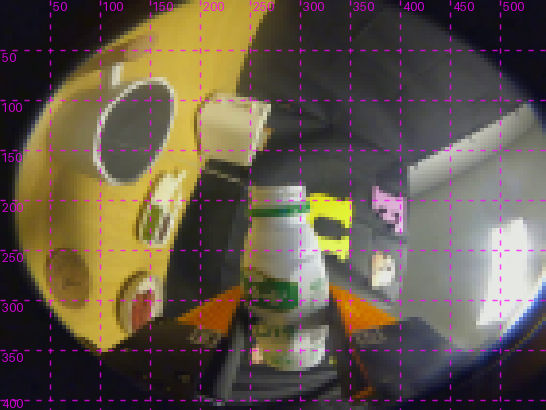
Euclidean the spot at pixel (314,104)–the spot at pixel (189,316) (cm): 135.6
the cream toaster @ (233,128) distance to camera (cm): 61.8
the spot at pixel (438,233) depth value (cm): 161.4
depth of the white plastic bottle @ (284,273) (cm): 9.0
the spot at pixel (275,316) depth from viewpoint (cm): 9.0
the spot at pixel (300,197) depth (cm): 10.1
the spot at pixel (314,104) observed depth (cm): 107.8
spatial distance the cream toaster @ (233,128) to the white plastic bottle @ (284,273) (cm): 65.7
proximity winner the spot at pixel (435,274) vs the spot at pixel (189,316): spot at pixel (189,316)
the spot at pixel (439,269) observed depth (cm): 141.2
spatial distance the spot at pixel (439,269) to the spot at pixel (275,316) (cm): 250.1
